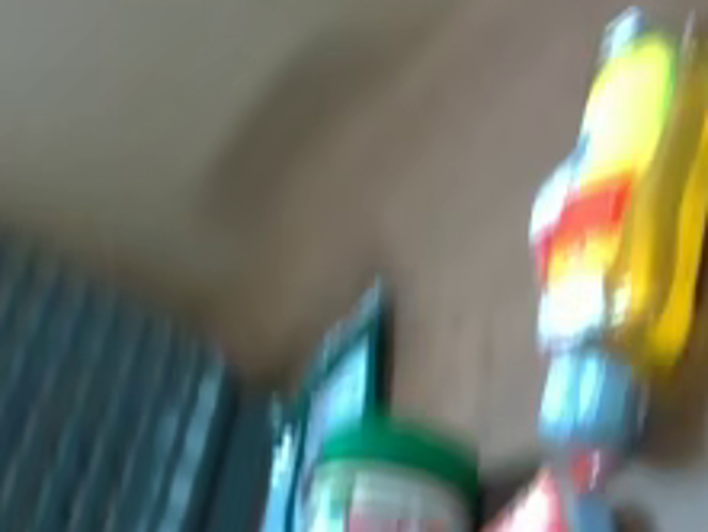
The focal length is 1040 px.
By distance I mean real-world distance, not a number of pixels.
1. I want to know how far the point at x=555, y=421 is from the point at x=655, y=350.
3.9cm
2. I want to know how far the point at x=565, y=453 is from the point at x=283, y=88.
50.9cm
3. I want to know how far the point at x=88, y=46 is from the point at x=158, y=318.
25.7cm
